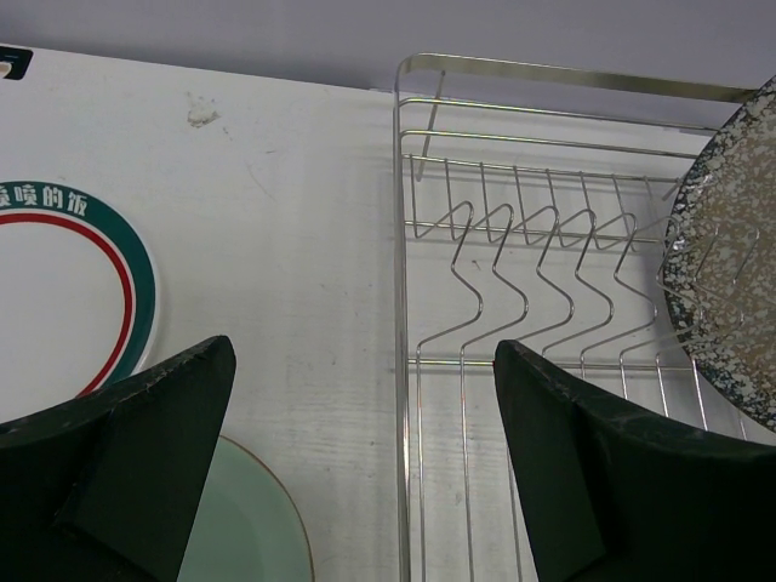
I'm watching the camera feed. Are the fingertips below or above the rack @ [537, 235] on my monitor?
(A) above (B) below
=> B
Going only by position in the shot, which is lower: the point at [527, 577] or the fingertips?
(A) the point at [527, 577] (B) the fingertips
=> A
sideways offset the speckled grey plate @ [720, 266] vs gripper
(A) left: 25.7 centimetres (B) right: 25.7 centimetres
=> B
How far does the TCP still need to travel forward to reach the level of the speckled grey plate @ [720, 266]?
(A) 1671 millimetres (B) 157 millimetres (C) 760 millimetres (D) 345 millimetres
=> B
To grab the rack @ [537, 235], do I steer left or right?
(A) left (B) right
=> B
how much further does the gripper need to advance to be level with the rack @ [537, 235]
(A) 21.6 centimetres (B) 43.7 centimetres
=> A
